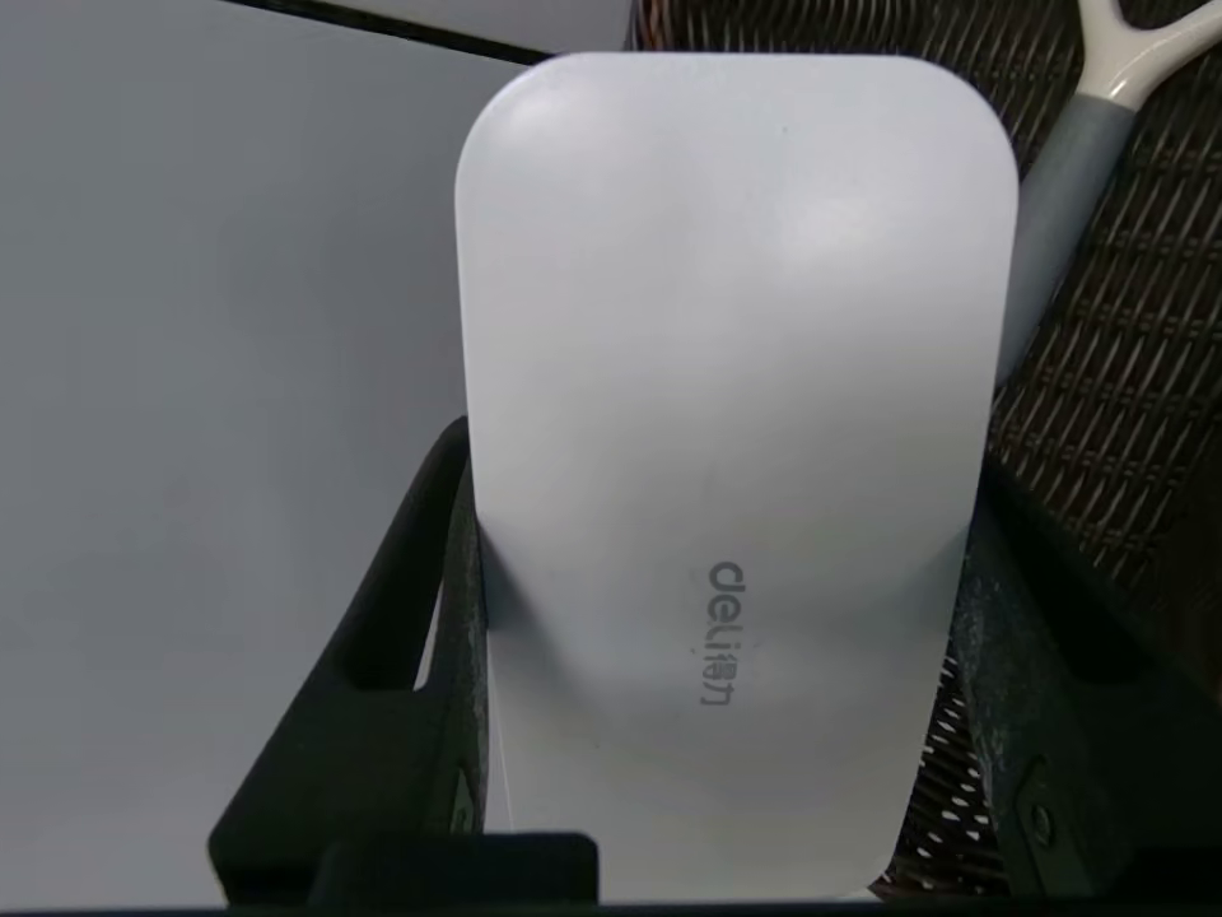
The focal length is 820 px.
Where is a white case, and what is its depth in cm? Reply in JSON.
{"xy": [738, 212], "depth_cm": 9.2}
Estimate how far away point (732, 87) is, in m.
0.087
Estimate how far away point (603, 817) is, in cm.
12.9
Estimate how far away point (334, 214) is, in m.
0.189
